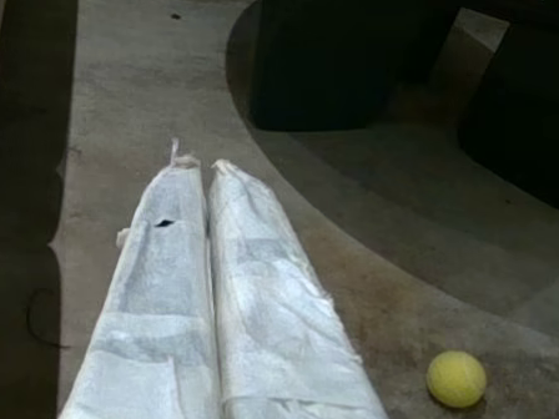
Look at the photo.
Input: depth check: point (489, 48) beyond point (25, 39)? Answer yes or no.
Output: yes
Input: How long would a straight line from point (476, 41) to point (161, 114) be (feet)? Just the number.
Output: 2.5
Input: what is distance of point (374, 183) to the camera
I need it in feet. Just the number.
Output: 4.3
Input: whats closer to the camera point (476, 41) or point (75, 146)
Output: point (75, 146)
Input: I wonder if point (161, 114) is further away from the camera than point (492, 353). Answer yes or no.
Output: yes
Input: How far apart are point (374, 183) and point (489, 48) in real space, point to point (feet)? Just the number.
Output: 1.9
Input: Determine the distance from point (25, 39) to point (492, 353). I need it in feet. Just the number.
Output: 3.0
